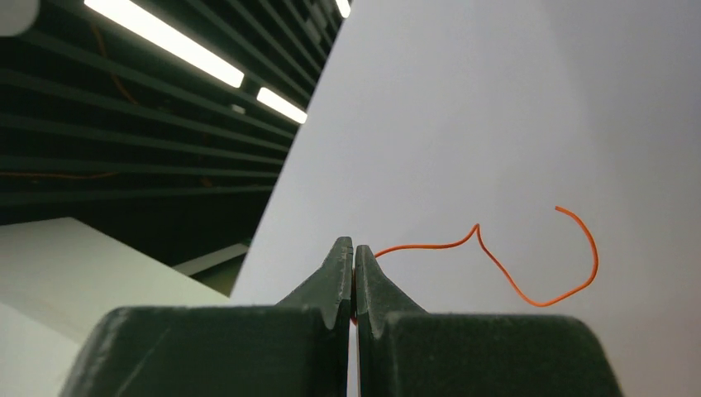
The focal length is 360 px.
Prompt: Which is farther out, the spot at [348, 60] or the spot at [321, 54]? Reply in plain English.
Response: Farther: the spot at [321, 54]

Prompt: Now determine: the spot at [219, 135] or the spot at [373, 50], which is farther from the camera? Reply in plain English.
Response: Farther: the spot at [219, 135]

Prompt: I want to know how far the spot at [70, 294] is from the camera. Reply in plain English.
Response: About 44.0 inches from the camera.

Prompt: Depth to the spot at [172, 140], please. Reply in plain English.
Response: The depth is 77.0 inches.

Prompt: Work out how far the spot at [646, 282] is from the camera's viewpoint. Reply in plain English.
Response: I'd estimate 25.4 inches.

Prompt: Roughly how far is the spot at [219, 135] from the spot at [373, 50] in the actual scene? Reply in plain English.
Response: 72.6 inches or so.

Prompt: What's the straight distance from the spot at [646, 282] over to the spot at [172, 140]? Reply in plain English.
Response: It comes to 82.1 inches.

